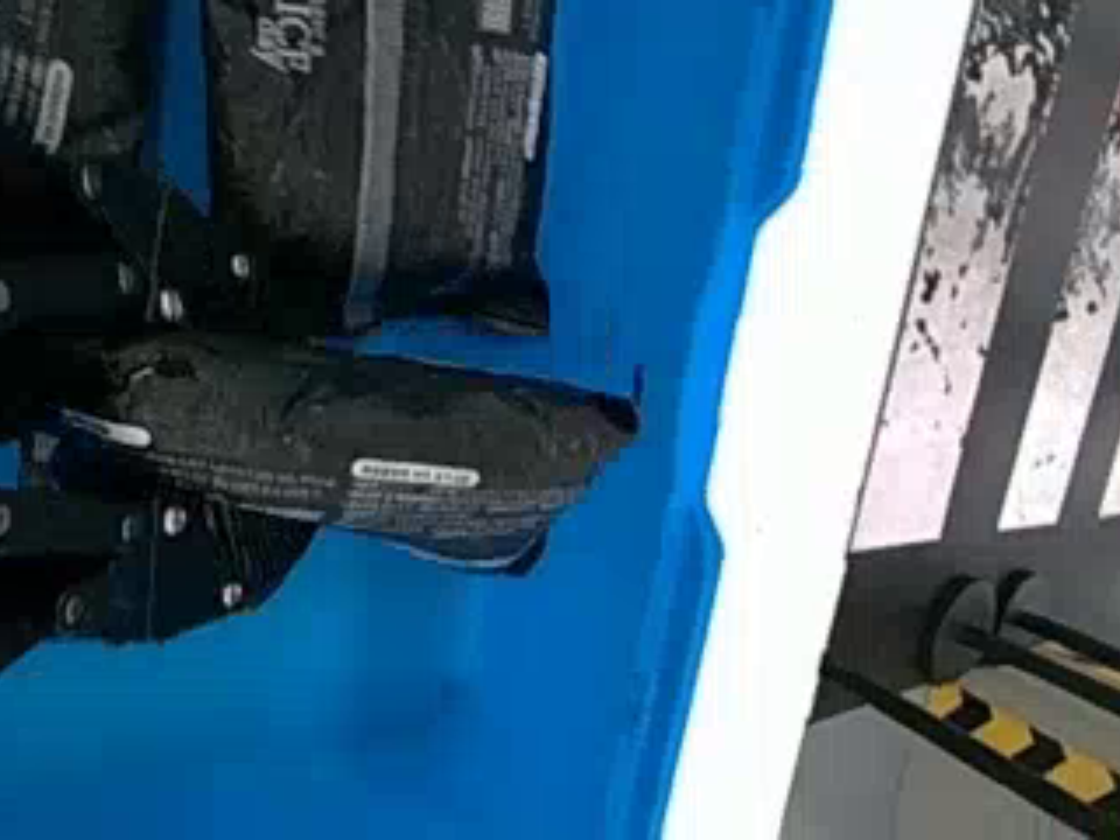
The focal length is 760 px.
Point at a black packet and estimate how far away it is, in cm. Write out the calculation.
Location: (379, 96)
Edge pixels: (215, 168), (544, 168)
Span in the image = 544 - 215 = 329 px
Real span ~ 7.6 cm
Depth = focal length * real span / span in the image = 760 * 7.6 / 329 = 17.6 cm
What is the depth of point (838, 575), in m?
0.365
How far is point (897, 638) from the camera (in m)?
2.017
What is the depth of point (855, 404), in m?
0.343
